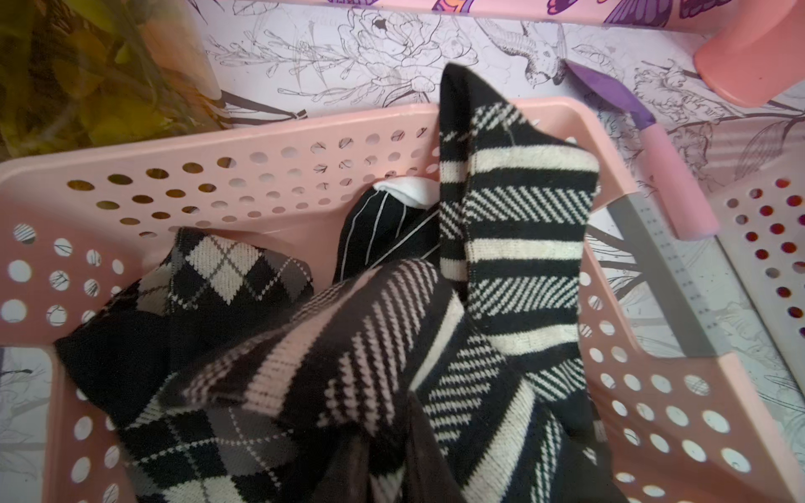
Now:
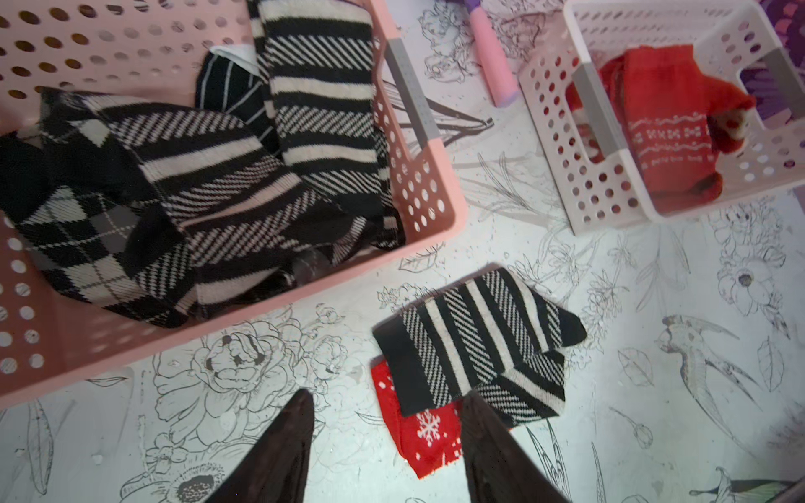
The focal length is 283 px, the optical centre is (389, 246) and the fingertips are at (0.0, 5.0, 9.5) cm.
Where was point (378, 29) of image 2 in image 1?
[608, 177]
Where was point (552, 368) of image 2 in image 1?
out of view
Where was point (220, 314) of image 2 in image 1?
out of view
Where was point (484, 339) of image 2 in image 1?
out of view
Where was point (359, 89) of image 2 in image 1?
[567, 246]
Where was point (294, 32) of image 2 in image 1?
[504, 183]
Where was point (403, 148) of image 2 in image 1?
[622, 325]
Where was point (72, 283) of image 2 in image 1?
out of view
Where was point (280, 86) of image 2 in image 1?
[481, 252]
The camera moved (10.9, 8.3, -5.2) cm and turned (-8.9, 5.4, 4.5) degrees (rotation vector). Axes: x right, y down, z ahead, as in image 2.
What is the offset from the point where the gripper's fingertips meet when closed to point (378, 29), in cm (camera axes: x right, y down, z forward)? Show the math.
Same point in image 1: (608, 177)
Lens distortion: small
Without the rotation = (608, 177) rotated by (8.9, -5.4, -4.5) degrees = (571, 118)
Shift in x = 571 - 378 = 193 px
Pixels from centre = 571 - 389 = 182 px
Depth = (focal length * move right - pixels from centre * move ahead) / shift = (283 * 10.9 - 182 * (-5.2)) / 193 = (3084.7 - (-946.4)) / 193 = 4031.1 / 193 = 20.9 cm
Right of the camera ≈ -0.7 cm
Down from the camera ≈ -15.1 cm
From the fingertips = (right, down, depth) - fingertips = (-0.7, -15.1, 20.9) - (0.0, 5.0, 9.5) = (-0.7, -20.1, 11.4) cm
Is that point where the fingertips would close? no
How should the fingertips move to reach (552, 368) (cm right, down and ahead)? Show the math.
Same point in image 1: out of view, so can't triangulate
Depth ≈ 25.4 cm
Right of the camera ≈ 14.8 cm
Down from the camera ≈ 10.3 cm
From the fingertips = (right, down, depth) - fingertips = (14.8, 10.3, 25.4) - (0.0, 5.0, 9.5) = (14.8, 5.3, 15.9) cm
Is that point where the fingertips would close? no
